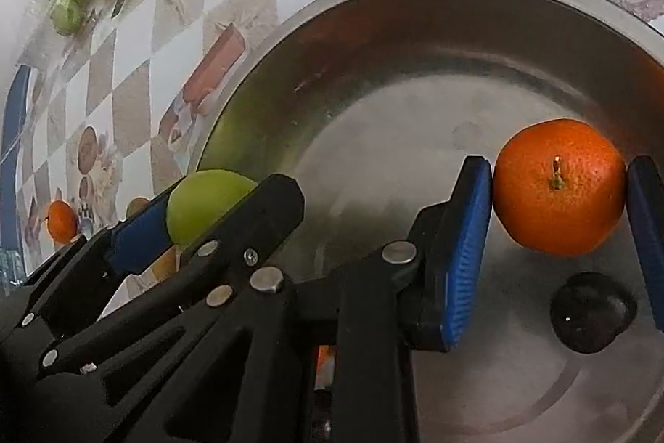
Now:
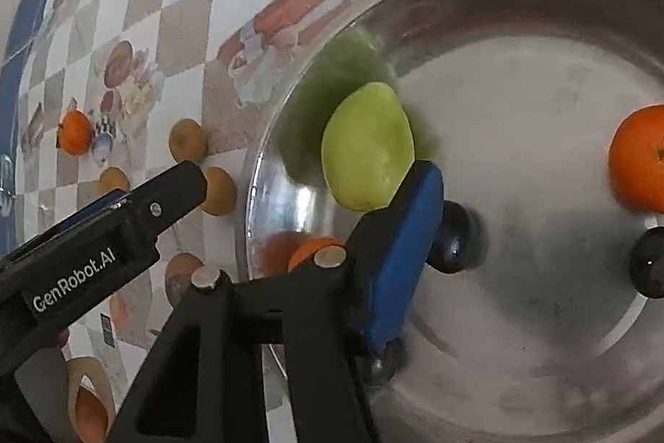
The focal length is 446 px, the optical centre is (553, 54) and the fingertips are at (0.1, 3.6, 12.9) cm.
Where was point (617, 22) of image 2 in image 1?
[508, 35]
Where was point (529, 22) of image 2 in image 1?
[418, 51]
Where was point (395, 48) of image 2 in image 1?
[294, 101]
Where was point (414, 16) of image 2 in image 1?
[304, 65]
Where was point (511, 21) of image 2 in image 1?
[400, 53]
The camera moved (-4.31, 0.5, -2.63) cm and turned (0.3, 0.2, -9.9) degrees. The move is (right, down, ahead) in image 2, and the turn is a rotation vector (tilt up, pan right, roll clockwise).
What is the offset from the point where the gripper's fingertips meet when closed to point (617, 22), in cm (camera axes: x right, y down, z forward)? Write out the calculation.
In image 1: (508, 35)
Lens distortion: small
Without the rotation = (508, 35) rotated by (-0.3, -0.2, 9.9) degrees = (510, 30)
Disparity in x = 510 - 617 = -107 px
Pixels from centre = 510 - 553 = -43 px
Depth = (focal length * move right - pixels from centre * move ahead) / disparity = (446 * (-4.31) - (-43) * (-2.63)) / (-107) = (-1922.26 - 113.09) / (-107) = -2035.35 / (-107) = 19.0 cm
Right of the camera = (x - centre x) * depth / focal length = (617 - 553) * 19.0 / 446 = 2.7 cm
Down from the camera = (y - centre y) * depth / focal length = (22 - 54) * 19.0 / 446 = -1.4 cm
From the fingertips = (right, down, depth) - fingertips = (2.7, -1.4, 19.0) - (0.1, 3.6, 12.9) = (2.6, -5.0, 6.1) cm
Between the fingers? no
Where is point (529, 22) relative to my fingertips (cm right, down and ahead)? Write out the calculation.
In image 1: (418, 51)
Lens distortion: small
Without the rotation = (418, 51) rotated by (-0.3, -0.2, 9.9) degrees = (419, 30)
Disparity in x = 419 - 529 = -110 px
Pixels from centre = 419 - 553 = -134 px
Depth = (focal length * move right - pixels from centre * move ahead) / disparity = (446 * (-4.31) - (-134) * (-2.63)) / (-110) = (-1922.26 - 352.42) / (-110) = -2274.68 / (-110) = 20.7 cm
Right of the camera = (x - centre x) * depth / focal length = (529 - 553) * 20.7 / 446 = -1.1 cm
Down from the camera = (y - centre y) * depth / focal length = (22 - 54) * 20.7 / 446 = -1.5 cm
From the fingertips = (right, down, depth) - fingertips = (-1.1, -1.5, 20.7) - (0.1, 3.6, 12.9) = (-1.2, -5.1, 7.8) cm
Between the fingers? no
